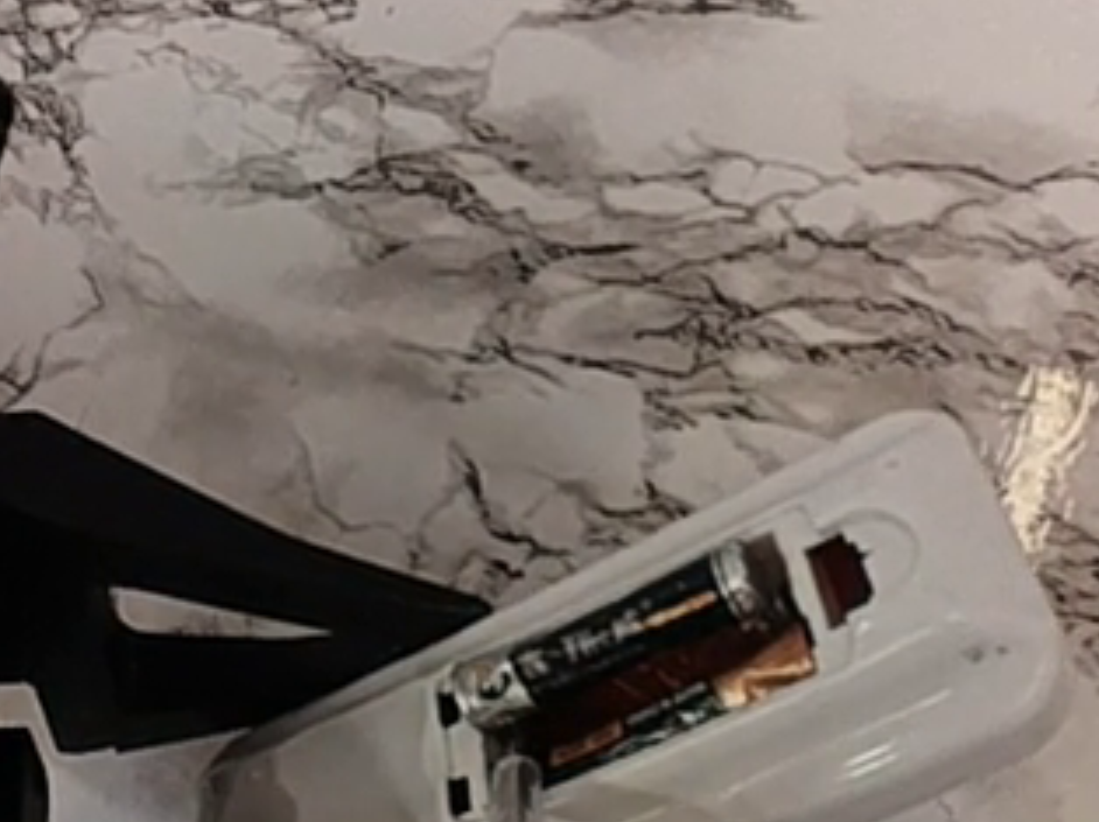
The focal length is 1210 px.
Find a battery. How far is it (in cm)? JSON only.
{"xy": [740, 585], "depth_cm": 14.4}
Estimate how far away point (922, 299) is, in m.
0.24
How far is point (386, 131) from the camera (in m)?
0.29
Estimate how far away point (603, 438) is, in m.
0.25
